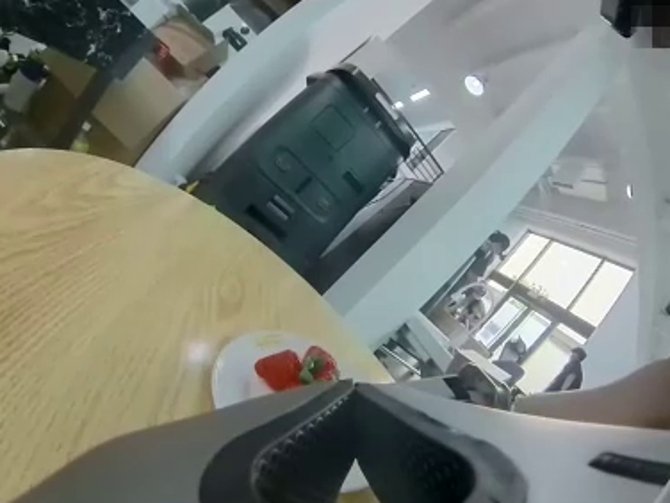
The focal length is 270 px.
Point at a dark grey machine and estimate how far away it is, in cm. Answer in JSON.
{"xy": [323, 163], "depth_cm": 102.3}
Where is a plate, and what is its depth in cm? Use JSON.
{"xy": [236, 364], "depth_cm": 16.7}
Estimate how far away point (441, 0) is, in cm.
422.4
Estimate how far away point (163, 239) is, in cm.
21.8
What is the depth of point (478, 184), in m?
0.848
